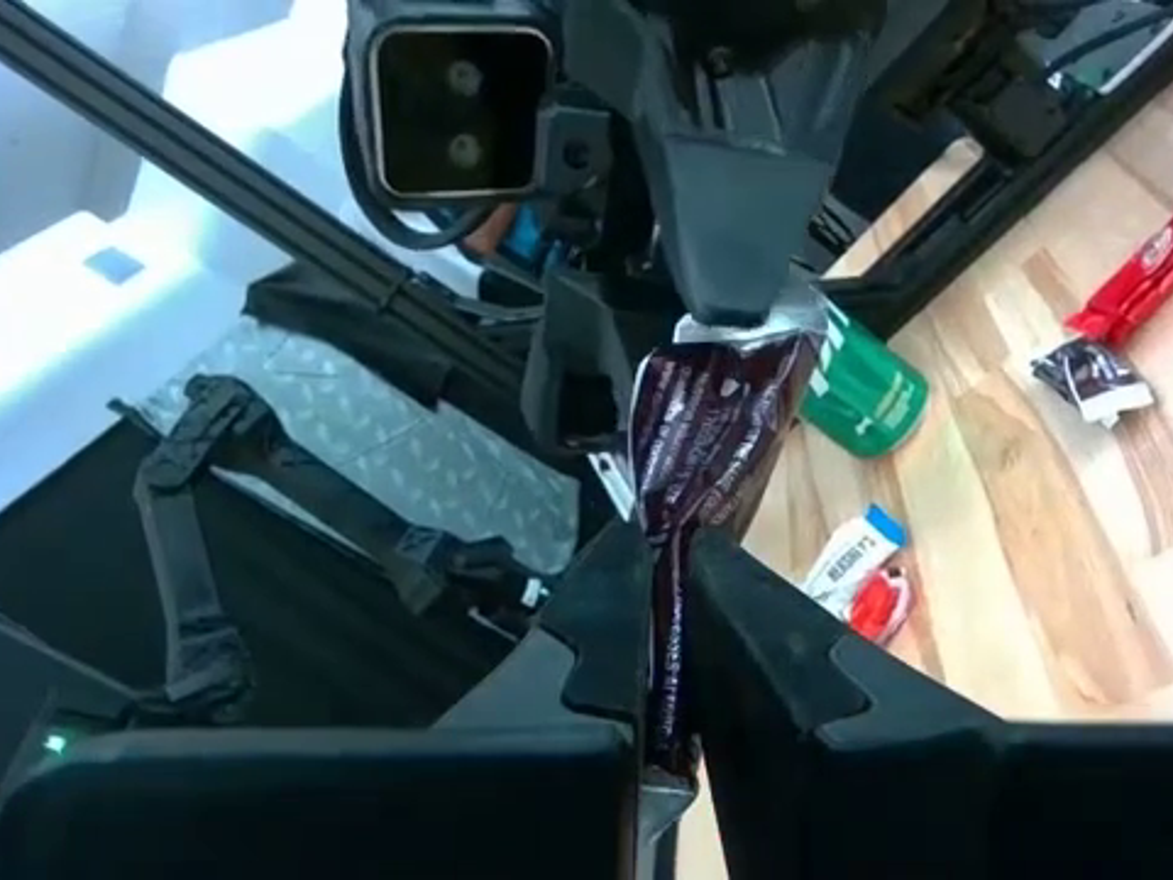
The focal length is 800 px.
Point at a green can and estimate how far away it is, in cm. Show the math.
Position in the image: (866, 399)
Endpoints: (821, 429), (884, 348)
Span in pixels = sqrt((884 - 821)^2 + (429 - 348)^2) = 103 px
Real span ≈ 5.8 cm
Distance = focal length * real span / span in pixels = 800 * 5.8 / 103 = 45.0 cm
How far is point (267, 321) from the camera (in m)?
3.11
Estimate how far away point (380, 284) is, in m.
0.60
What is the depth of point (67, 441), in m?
2.61
